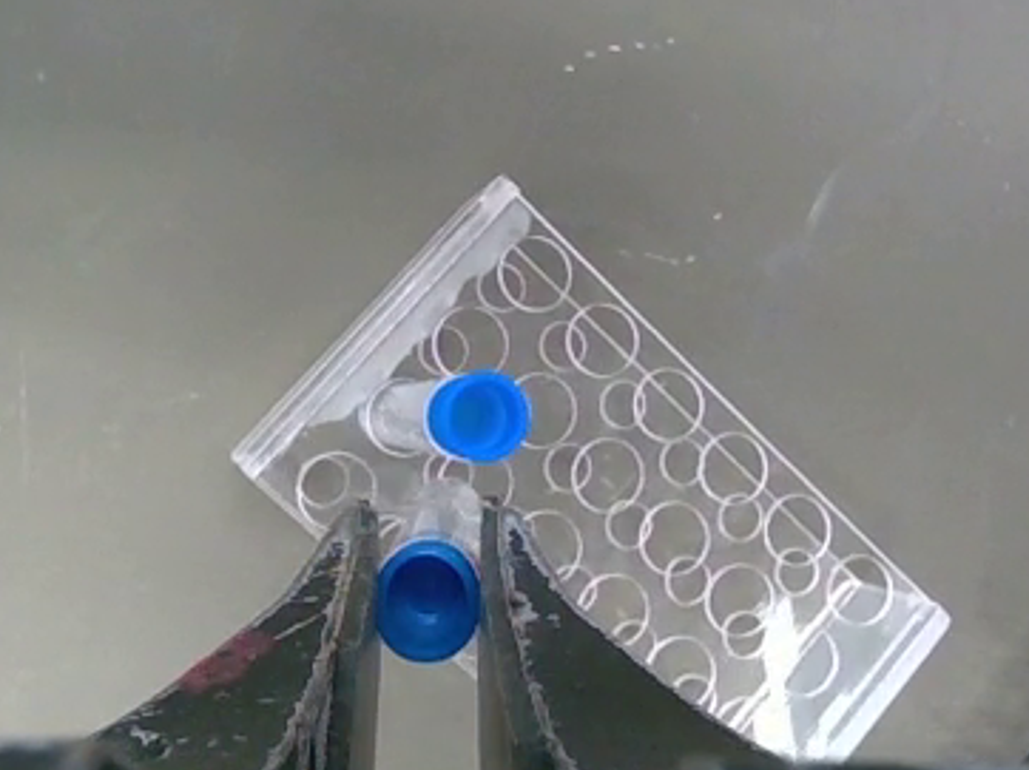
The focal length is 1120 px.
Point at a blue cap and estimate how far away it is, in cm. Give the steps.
Position in the image: (427, 589)
Opposite edges: (427, 538), (427, 660)
Span in pixels = 660 - 538 = 122 px
Actual span ~ 1.4 cm
Distance from the camera = focal length * actual span / span in pixels = 1120 * 1.4 / 122 = 12.9 cm
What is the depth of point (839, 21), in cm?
27.0
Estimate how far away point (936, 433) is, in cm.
27.1
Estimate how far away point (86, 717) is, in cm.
22.8
